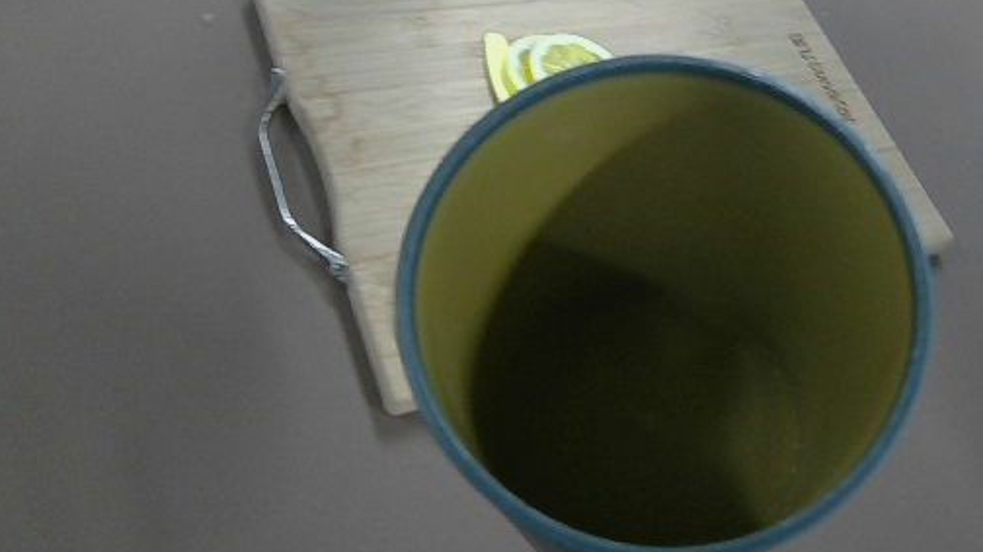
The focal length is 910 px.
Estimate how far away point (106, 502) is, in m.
0.327
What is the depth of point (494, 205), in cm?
15.0
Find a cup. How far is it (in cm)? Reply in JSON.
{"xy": [664, 291], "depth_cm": 19.4}
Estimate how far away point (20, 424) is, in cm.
33.1
